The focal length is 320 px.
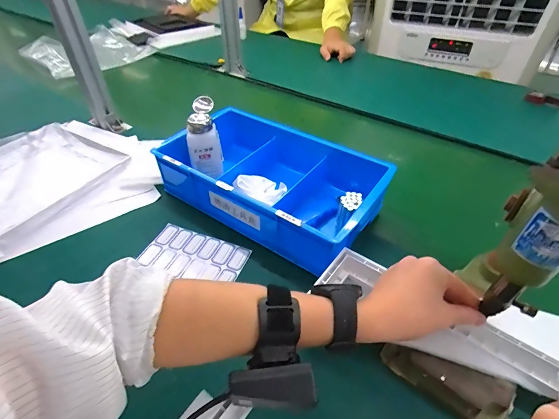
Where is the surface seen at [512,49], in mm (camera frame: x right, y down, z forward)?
(735, -505, 1012)

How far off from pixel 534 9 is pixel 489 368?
3.753 ft

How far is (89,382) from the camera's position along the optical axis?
199 millimetres

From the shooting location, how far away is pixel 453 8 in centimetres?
105.9

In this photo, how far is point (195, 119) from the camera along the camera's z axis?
515 mm

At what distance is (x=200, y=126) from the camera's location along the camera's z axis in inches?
20.28

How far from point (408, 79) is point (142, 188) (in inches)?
38.92

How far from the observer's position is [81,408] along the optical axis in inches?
7.82

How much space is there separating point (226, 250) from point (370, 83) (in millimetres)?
898

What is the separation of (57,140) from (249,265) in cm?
55.1

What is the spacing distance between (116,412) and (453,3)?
1350 mm

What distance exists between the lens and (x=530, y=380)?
0.316 m

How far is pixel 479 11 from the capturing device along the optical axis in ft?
3.407

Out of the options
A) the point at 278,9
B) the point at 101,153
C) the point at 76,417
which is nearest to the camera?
the point at 76,417

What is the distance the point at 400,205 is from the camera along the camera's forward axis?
1.221 metres

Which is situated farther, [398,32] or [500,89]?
[398,32]

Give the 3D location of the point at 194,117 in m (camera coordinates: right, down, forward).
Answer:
(-0.137, -0.149, 0.519)

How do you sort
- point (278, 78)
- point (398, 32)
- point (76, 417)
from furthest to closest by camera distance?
point (398, 32) > point (278, 78) > point (76, 417)

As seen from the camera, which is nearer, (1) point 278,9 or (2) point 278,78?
(2) point 278,78

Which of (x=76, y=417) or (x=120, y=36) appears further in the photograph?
(x=120, y=36)

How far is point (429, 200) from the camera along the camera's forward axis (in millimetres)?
1168

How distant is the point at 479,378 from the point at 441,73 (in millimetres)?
1104

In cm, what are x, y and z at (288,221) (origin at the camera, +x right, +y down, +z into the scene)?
(1.1, 1.5, 41.0)
